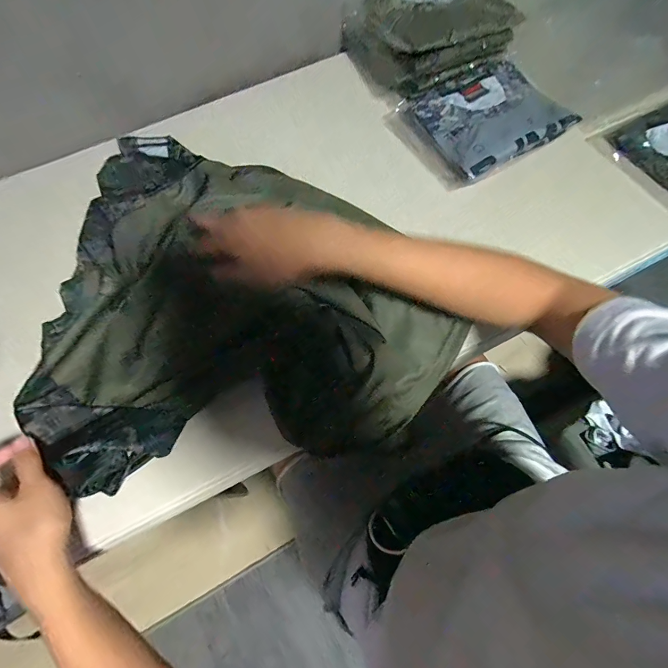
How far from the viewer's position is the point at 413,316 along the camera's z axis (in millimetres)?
451

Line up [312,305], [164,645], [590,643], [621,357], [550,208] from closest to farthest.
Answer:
[590,643] < [621,357] < [312,305] < [550,208] < [164,645]

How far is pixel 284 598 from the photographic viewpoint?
1.000 m

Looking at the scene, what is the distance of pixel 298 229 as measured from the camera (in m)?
0.344

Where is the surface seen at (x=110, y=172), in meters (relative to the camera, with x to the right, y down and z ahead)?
(-0.346, -0.250, 0.565)

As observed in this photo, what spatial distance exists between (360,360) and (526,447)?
32.6 centimetres

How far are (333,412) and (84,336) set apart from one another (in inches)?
12.63

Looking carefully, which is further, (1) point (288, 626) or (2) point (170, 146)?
(1) point (288, 626)

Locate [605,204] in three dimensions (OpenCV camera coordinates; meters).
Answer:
(0.442, -0.211, 0.593)

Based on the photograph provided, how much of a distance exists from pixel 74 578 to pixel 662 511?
1.536ft

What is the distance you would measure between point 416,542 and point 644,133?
2.175 ft

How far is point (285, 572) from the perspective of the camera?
1025 millimetres

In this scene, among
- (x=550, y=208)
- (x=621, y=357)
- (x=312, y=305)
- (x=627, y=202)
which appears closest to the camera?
(x=621, y=357)

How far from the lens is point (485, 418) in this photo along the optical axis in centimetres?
57.9

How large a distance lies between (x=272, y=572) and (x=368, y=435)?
81.3 centimetres

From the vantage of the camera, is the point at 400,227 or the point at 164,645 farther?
the point at 164,645

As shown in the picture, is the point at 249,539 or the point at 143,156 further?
the point at 249,539

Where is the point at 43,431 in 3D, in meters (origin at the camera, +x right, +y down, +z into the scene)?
(-0.315, 0.106, 0.396)

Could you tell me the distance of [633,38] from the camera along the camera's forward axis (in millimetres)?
734

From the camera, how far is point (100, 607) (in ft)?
1.099

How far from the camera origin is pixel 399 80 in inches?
23.06

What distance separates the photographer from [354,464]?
50.7cm

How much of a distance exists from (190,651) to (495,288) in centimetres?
119.3
